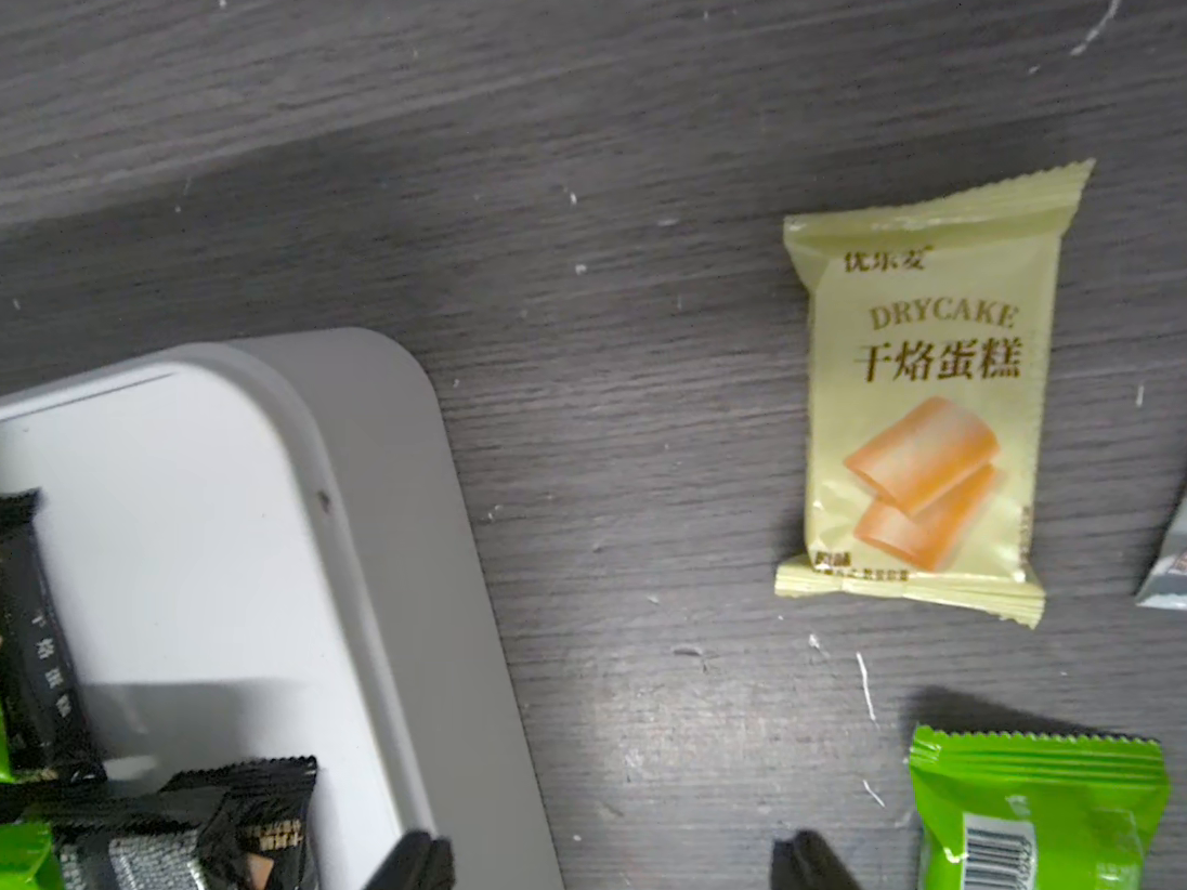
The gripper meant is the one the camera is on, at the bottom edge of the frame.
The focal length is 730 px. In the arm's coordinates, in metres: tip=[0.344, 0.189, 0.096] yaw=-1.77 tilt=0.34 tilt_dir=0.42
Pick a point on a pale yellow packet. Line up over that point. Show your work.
Pale yellow packet: at (928, 392)
Where the gripper would land: (709, 604)
Gap right in the image ≈ 0.044 m
Gap up in the image ≈ 0.051 m
Image right, in the arm's axes = (cos(yaw), sin(yaw)) = (cos(-1.77), sin(-1.77)) = (-0.198, -0.980)
Image up, in the arm's axes = (-sin(yaw), cos(yaw)) = (0.980, -0.198)
Move = gap right × image right + gap up × image up = 0.044 × (-0.198, -0.980) + 0.051 × (0.980, -0.198) = (0.041, -0.053) m
Target = tip + move = (0.344, 0.189) + (0.041, -0.053) = (0.385, 0.136) m
Distance to move = √(0.041² + (-0.053)²) = 0.067 m
Already lined up (within 0.02 m)? 0.067 ≥ 0.02, so no
